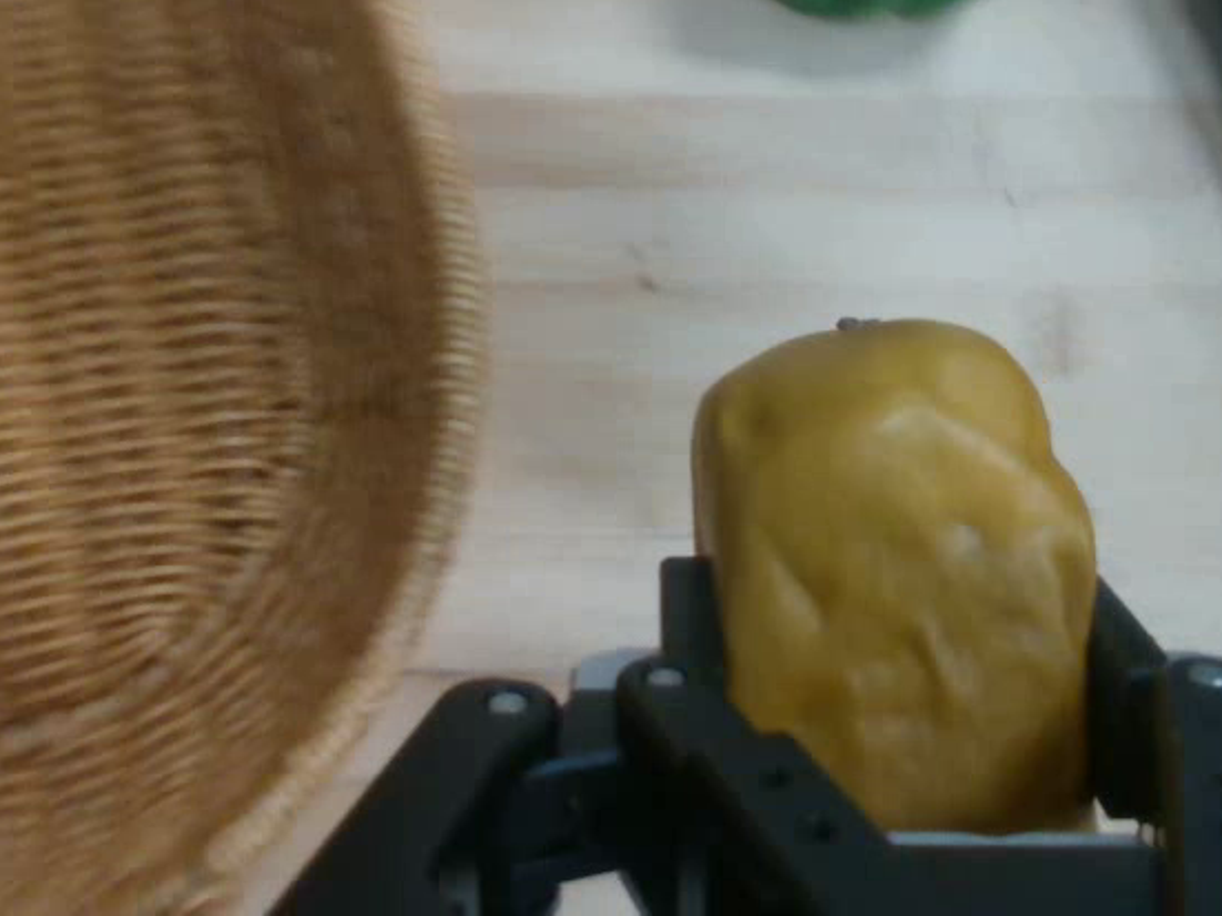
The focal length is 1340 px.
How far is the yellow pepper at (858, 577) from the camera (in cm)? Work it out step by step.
Actual size ≈ 4.3 cm
Edge pixels: (715, 577), (1096, 577)
Apparent size = 1096 - 715 = 381 px
Distance = focal length · actual size / apparent size = 1340 · 4.3 / 381 = 15.1 cm
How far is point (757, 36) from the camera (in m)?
0.347
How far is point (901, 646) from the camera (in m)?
0.146
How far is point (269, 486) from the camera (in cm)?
31.4
